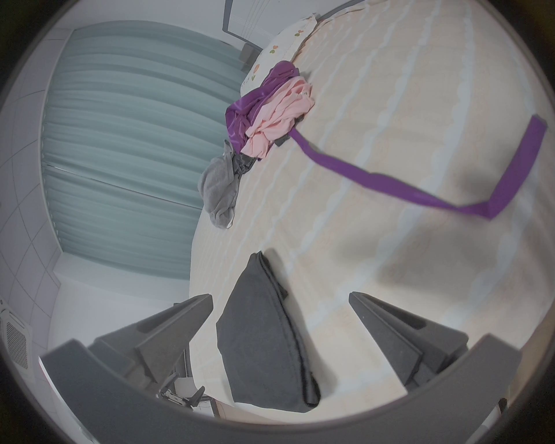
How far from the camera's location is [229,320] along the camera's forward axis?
271mm

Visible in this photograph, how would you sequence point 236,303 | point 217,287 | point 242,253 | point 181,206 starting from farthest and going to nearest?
point 181,206 > point 217,287 > point 242,253 > point 236,303

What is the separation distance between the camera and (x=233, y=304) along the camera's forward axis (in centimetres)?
27.4

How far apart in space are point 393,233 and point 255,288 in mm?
200

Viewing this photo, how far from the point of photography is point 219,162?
1.493 ft

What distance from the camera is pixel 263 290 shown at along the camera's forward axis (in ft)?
0.682

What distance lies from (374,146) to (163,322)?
0.212m

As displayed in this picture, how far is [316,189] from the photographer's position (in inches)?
7.59

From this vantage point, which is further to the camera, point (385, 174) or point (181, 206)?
point (181, 206)

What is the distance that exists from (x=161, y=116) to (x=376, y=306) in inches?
68.97

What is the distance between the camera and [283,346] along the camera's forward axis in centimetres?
15.1

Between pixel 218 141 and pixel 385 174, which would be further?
pixel 218 141

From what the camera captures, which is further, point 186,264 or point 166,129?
point 186,264

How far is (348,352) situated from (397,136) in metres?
0.210

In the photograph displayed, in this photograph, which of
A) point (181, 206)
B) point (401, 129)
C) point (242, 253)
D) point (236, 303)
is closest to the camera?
point (401, 129)

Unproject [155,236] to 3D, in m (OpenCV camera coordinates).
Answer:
(-1.634, 0.182, 1.661)

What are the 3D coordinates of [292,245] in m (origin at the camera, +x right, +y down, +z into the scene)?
(0.021, 0.031, 0.205)

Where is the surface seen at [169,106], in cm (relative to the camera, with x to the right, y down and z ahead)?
(-96.9, -104.2, 94.6)

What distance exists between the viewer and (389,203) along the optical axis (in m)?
0.112

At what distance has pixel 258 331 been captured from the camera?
0.194 m

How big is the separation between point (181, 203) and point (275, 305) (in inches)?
71.23

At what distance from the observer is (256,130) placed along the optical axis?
31.6 centimetres

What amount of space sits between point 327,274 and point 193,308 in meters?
0.128
